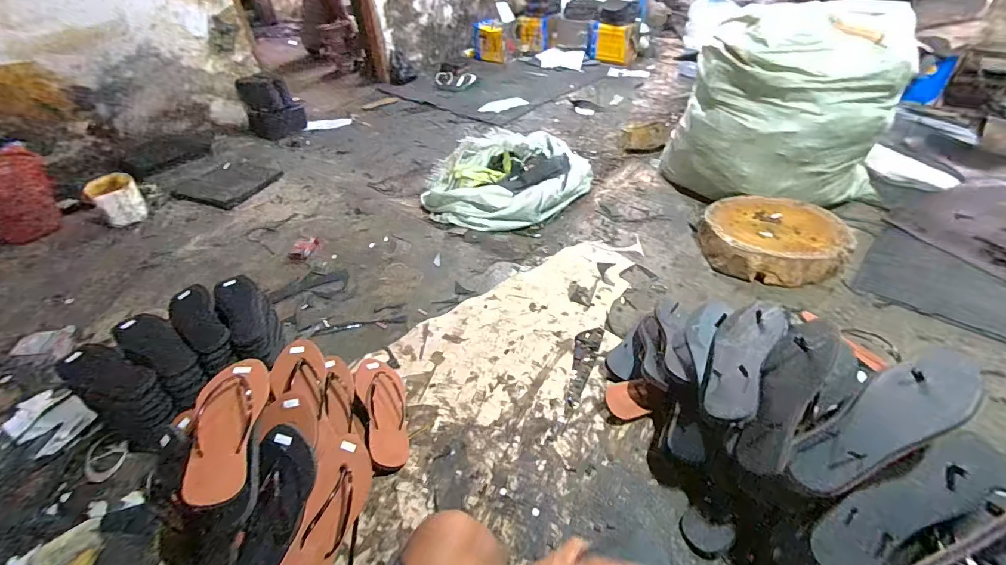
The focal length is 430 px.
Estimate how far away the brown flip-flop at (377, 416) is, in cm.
86.3
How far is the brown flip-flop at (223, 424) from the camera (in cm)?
65.4
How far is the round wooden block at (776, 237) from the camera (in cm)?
125.1
